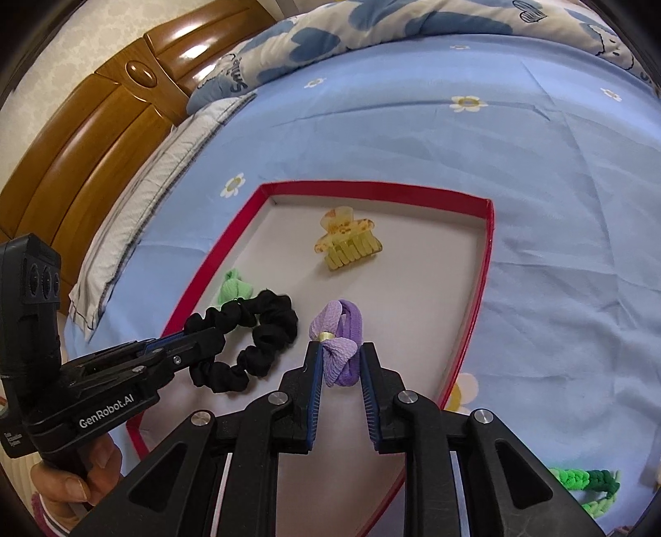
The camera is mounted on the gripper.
1. Seen from the camera, which is farther off, the point at (548, 223) or the point at (441, 480)?
point at (548, 223)
2. Does the camera see the point at (219, 342) at a greater distance than the point at (315, 93)? Answer yes or no.
No.
3. Judging by depth only, is the point at (221, 267) nearer to the viewer than the point at (342, 494)? Answer yes or no.
No.
4. Tell me if the point at (323, 315) is nearer to the camera than 200 mm. Answer yes or no.
Yes.
5. How far is the point at (441, 480) away from the point at (323, 315) in millimetres? No need to be exact. Leave out the unit.
108
